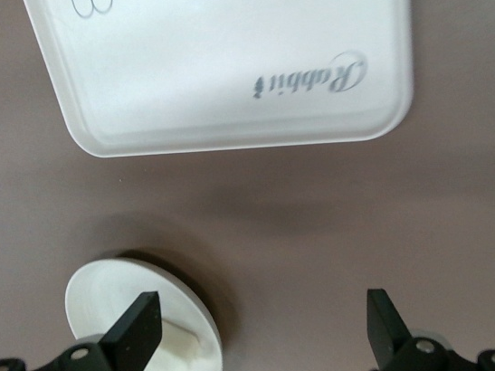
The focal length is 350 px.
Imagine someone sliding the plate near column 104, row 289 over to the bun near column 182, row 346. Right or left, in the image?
right
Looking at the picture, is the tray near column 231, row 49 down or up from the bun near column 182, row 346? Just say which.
up
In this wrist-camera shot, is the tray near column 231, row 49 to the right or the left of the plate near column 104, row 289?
right
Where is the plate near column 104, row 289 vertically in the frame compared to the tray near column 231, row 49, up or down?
down
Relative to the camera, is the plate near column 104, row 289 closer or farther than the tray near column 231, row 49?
farther
